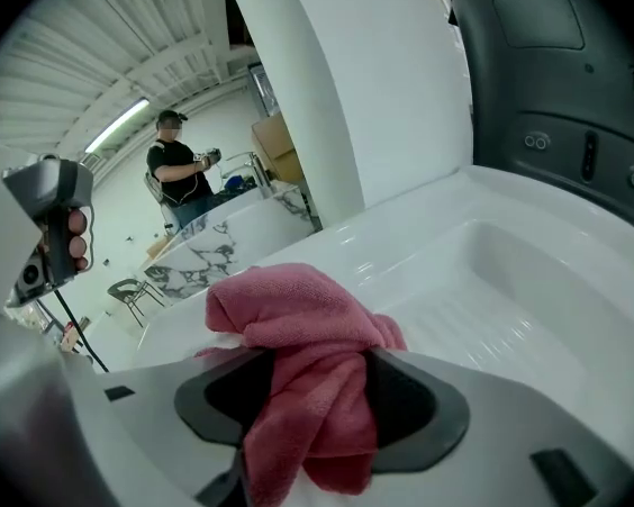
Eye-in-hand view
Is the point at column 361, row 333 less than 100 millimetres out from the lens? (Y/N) Y.
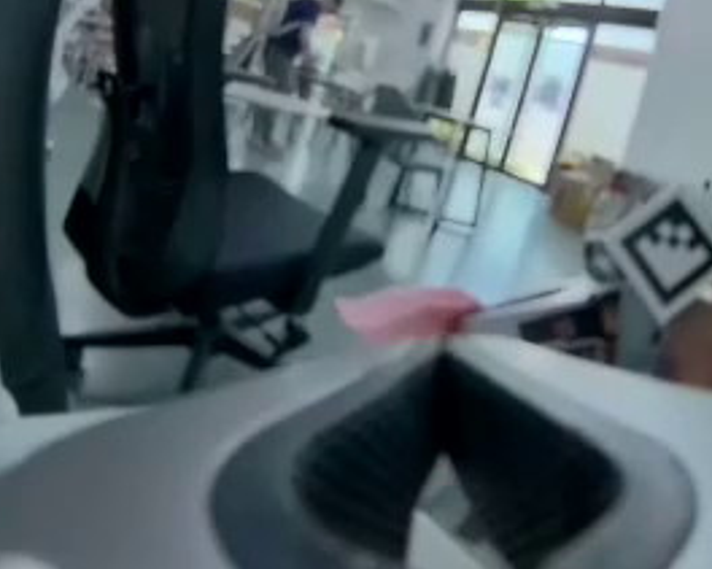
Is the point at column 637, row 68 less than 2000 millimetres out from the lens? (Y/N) N.
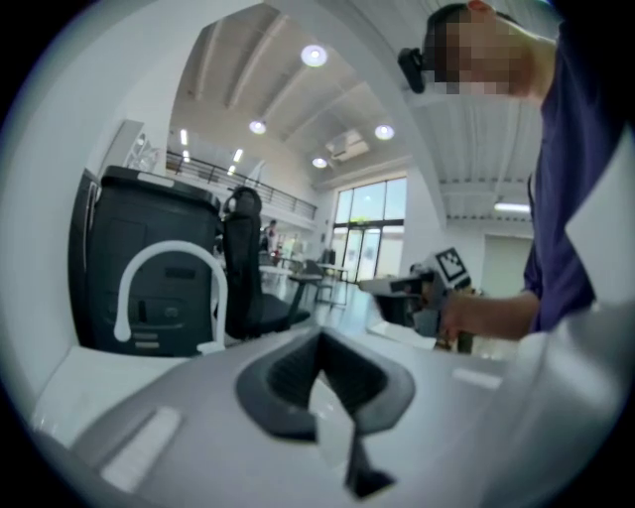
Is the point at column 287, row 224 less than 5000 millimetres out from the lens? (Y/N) N.
